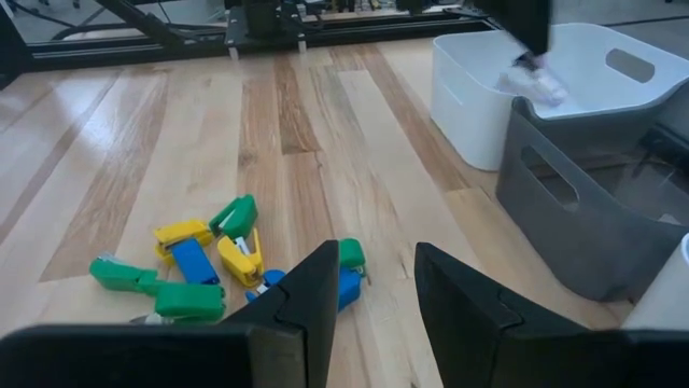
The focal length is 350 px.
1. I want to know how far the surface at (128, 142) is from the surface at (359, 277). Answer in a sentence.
It's about 11.9 inches.
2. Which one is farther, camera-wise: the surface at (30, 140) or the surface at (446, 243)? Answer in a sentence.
The surface at (30, 140) is the more distant one.
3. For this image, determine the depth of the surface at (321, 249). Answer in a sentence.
It's roughly 3.9 inches from the lens.
